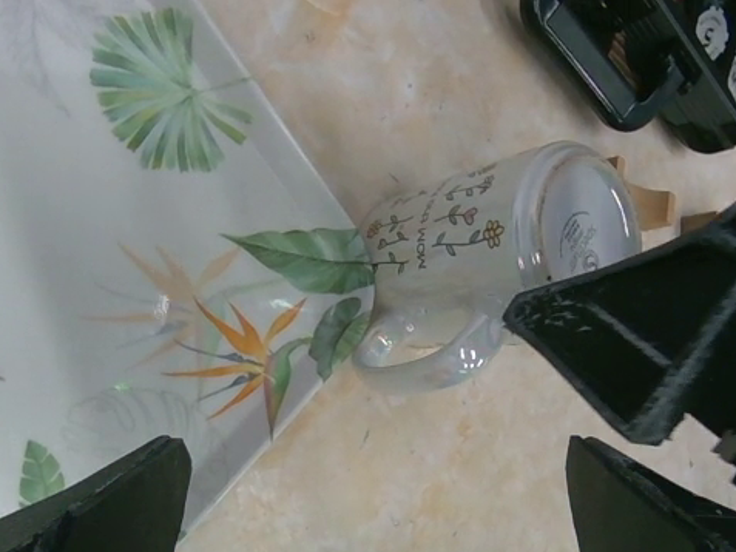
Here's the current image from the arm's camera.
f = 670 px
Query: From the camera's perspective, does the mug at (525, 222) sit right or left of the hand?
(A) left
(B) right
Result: B
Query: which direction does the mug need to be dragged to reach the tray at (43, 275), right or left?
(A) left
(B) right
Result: A
